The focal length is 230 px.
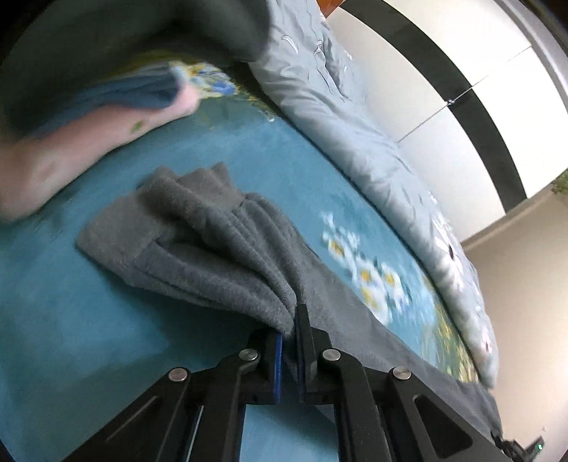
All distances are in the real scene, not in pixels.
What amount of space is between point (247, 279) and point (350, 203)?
1.088 ft

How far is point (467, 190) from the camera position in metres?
1.31

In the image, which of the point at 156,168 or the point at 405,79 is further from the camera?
the point at 405,79

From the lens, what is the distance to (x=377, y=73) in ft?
3.86

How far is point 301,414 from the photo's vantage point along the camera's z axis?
0.477ft

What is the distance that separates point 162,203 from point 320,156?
356 mm

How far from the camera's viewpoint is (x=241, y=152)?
0.921 feet

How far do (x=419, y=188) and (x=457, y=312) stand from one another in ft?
1.29

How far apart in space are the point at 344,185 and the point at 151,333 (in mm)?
397

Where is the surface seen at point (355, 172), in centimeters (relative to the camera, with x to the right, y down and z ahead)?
(14.2, -12.0, 43.4)

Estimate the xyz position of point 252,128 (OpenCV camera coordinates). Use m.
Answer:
(-0.049, -0.161, 0.331)

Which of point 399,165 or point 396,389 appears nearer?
point 396,389

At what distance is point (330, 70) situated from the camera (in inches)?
23.77

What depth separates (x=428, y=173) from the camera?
1.40 meters

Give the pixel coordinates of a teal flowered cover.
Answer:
(60, 303)

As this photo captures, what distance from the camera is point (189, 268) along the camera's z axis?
0.351ft

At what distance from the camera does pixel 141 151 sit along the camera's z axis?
0.605 ft
